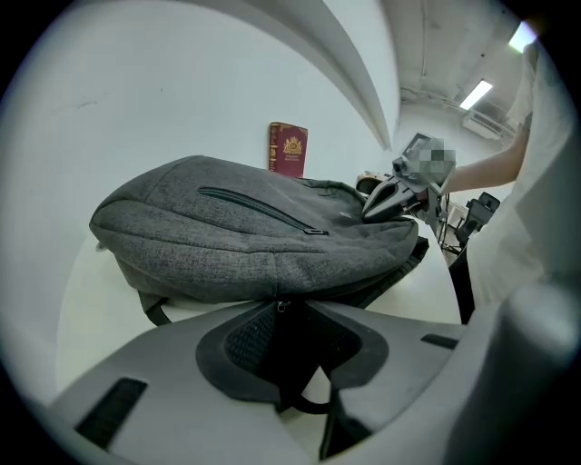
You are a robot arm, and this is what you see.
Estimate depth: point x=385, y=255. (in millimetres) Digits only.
121
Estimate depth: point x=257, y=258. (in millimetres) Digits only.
99
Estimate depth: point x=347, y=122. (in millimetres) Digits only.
821
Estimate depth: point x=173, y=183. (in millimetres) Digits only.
108
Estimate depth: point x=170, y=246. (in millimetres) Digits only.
72
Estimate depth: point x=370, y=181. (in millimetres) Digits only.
1179
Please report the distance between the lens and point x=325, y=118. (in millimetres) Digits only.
622
